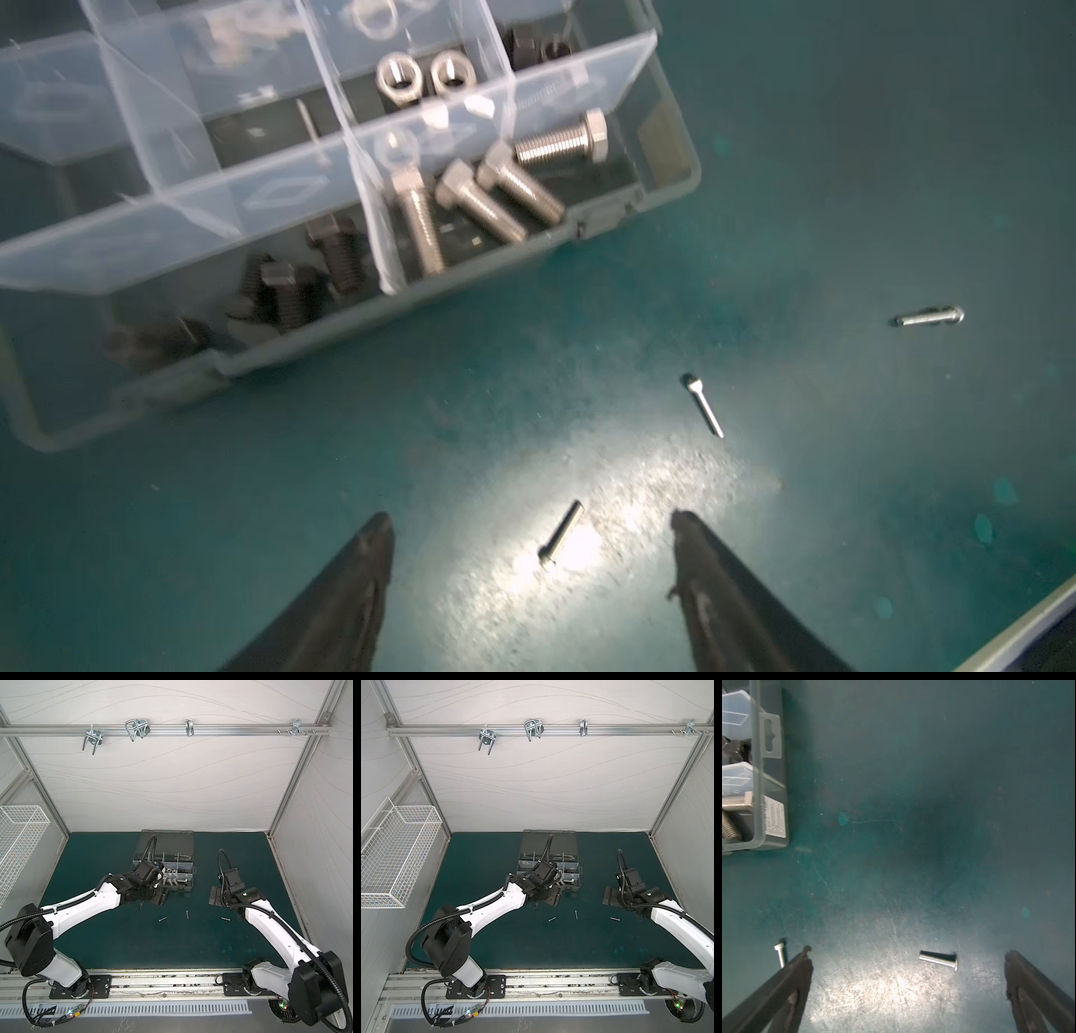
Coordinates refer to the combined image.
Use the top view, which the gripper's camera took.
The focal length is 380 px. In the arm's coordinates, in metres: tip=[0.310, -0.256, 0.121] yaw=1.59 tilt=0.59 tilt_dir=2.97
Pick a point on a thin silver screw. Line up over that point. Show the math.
Thin silver screw: at (560, 535)
Where the gripper would land: (502, 449)
Error right in the image ≈ 0.032 m
Error up in the image ≈ -0.044 m
Image right, in the arm's axes = (cos(yaw), sin(yaw)) = (cos(1.59), sin(1.59)) = (-0.019, 1.000)
Image up, in the arm's axes = (-sin(yaw), cos(yaw)) = (-1.000, -0.019)
Move = error right * image right + error up * image up = 0.032 * (-0.019, 1.000) + (-0.044) * (-1.000, -0.019) = (0.043, 0.033) m
Goal = tip + move = (0.310, -0.256) + (0.043, 0.033) = (0.353, -0.223) m
Distance to move = sqrt(0.043^2 + 0.033^2) = 0.054 m
Lined up before the move (within 0.02 m)? 0.054 >= 0.02, so no
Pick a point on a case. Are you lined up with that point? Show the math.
Case: at (310, 332)
Where the gripper would land: (502, 449)
Error right in the image ≈ -0.081 m
Error up in the image ≈ 0.056 m
Image right, in the arm's axes = (cos(yaw), sin(yaw)) = (cos(1.59), sin(1.59)) = (-0.019, 1.000)
Image up, in the arm's axes = (-sin(yaw), cos(yaw)) = (-1.000, -0.019)
Move = error right * image right + error up * image up = -0.081 * (-0.019, 1.000) + 0.056 * (-1.000, -0.019) = (-0.054, -0.082) m
Goal = tip + move = (0.310, -0.256) + (-0.054, -0.082) = (0.256, -0.338) m
Distance to move = sqrt((-0.054)^2 + (-0.082)^2) = 0.098 m
Lined up (within 0.02 m)? 0.098 >= 0.02, so no
